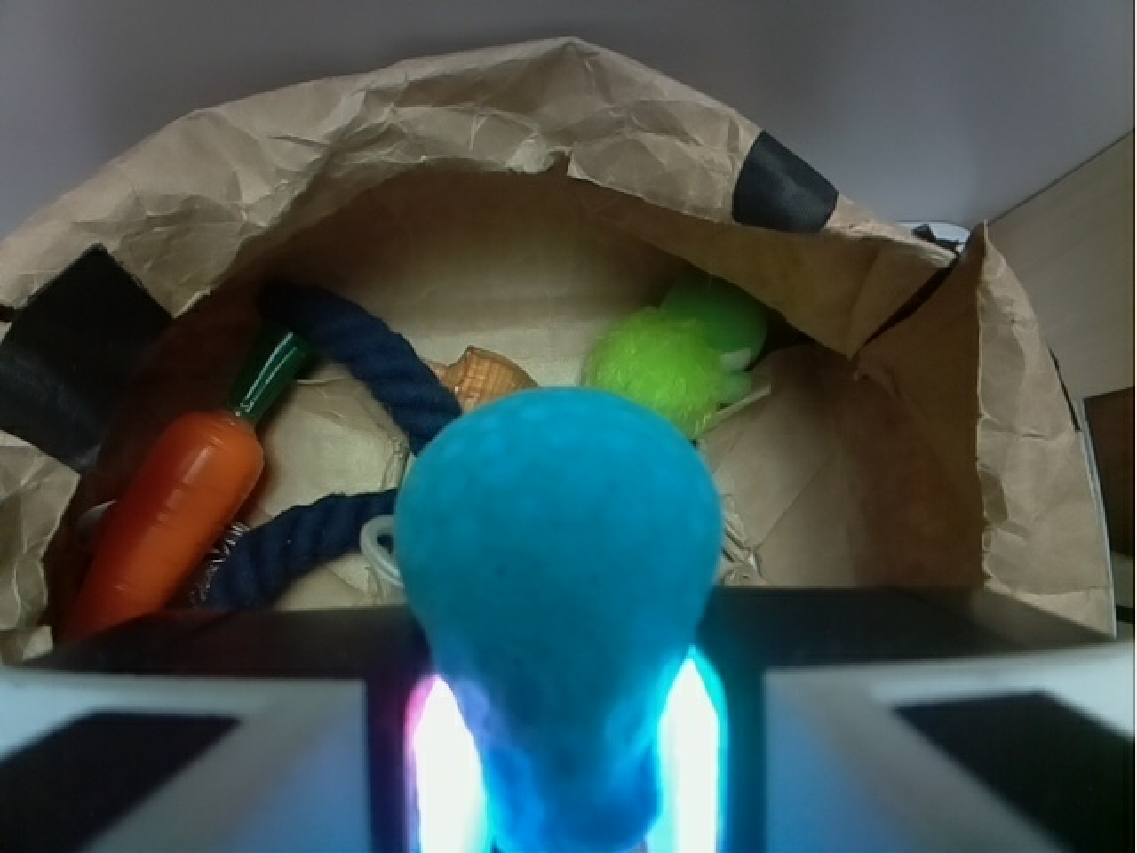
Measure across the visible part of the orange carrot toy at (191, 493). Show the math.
True size ≈ 2.9 cm
Endpoints: (143, 460), (230, 520)
Apparent size = √((230 − 143)² + (520 − 460)²) = 106 px
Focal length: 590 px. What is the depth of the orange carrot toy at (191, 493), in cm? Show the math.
Depth = focal length × true size ÷ apparent size = 590 × 2.9 ÷ 106 = 16.1 cm
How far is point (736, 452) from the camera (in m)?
0.202
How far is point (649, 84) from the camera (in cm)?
11.9
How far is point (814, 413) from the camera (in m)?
0.203
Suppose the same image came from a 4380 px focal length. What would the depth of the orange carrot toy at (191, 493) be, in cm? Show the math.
Depth = focal length × true size ÷ apparent size = 4380 × 2.9 ÷ 106 = 119.8 cm
